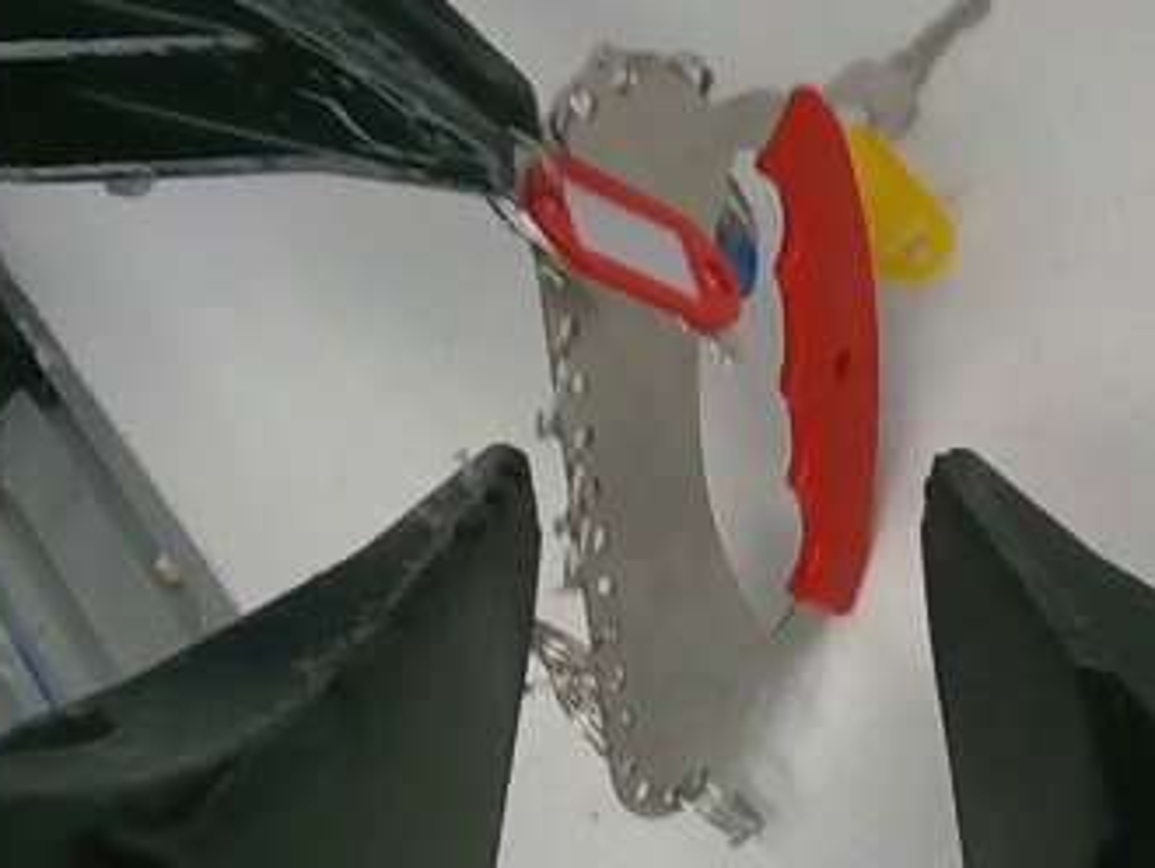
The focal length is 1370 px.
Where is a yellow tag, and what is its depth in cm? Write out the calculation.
Pixel: (915, 236)
Edges: (892, 143), (921, 280)
Apparent size = sqrt((921 - 892)**2 + (280 - 143)**2) = 140 px
True size ~ 3.4 cm
Depth = focal length * true size / apparent size = 1370 * 3.4 / 140 = 33.3 cm
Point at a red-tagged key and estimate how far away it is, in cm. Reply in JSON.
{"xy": [617, 236], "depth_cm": 20.3}
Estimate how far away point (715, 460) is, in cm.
32.7
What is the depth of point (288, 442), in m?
0.38
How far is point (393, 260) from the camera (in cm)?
38.6
